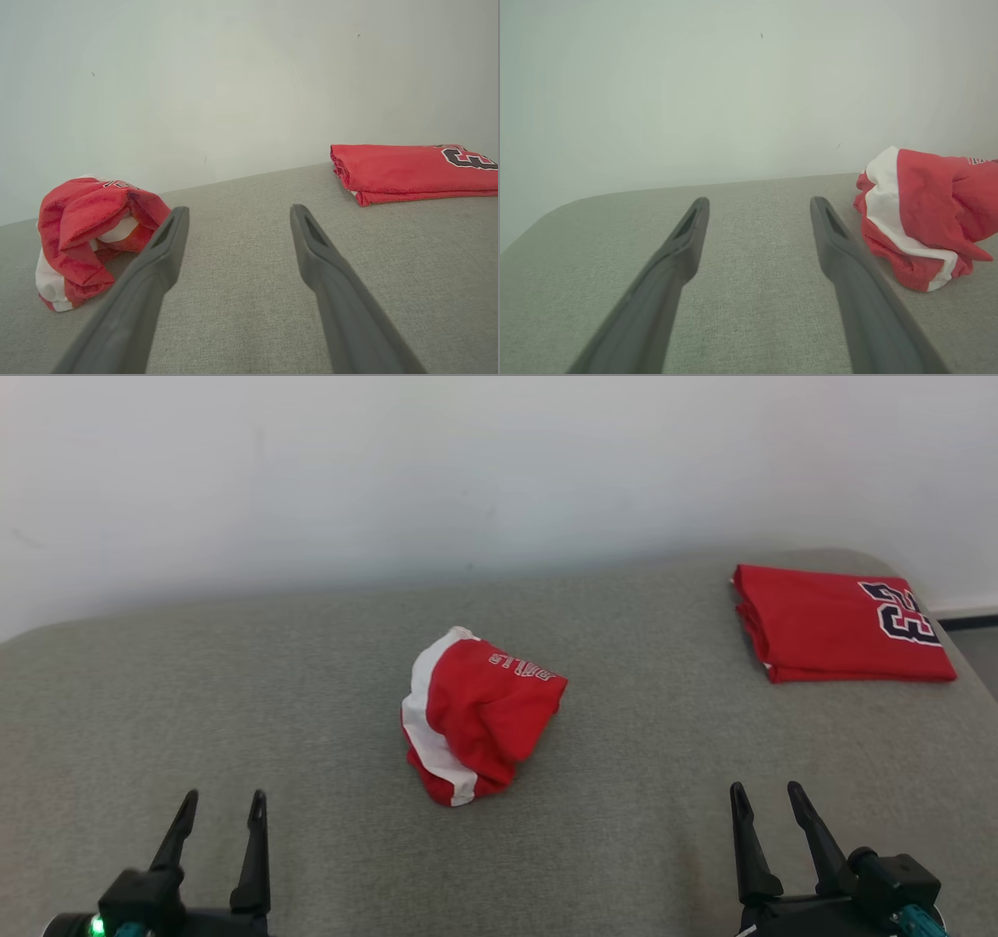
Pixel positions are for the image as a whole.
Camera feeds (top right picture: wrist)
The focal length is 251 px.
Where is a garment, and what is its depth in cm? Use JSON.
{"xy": [943, 208], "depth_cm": 22.0}
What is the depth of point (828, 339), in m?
0.20
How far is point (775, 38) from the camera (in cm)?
49.3
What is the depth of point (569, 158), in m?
0.56
